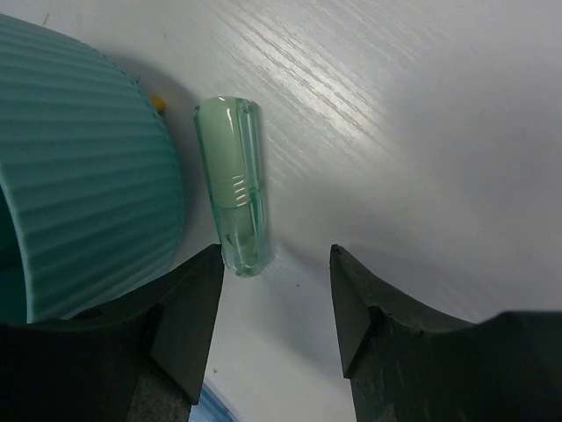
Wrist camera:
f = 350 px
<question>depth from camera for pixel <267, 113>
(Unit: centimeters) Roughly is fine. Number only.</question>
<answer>15</answer>
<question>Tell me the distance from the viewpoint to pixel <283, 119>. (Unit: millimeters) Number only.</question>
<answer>152</answer>
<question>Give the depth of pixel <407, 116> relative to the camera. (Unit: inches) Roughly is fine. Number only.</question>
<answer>5</answer>
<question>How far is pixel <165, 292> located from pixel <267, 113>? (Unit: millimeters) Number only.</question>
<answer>93</answer>
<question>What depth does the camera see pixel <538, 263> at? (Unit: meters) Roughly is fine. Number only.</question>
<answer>0.14</answer>
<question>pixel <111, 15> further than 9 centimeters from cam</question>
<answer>yes</answer>
